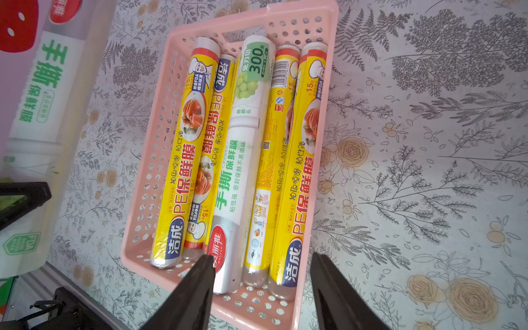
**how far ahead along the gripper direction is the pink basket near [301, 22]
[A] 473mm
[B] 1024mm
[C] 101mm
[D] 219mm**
D

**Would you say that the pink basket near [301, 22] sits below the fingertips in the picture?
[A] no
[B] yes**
A

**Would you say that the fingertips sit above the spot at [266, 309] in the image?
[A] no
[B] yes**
B

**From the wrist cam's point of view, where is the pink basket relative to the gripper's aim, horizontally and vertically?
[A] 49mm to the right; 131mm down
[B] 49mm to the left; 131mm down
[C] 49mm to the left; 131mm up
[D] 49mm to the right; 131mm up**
D

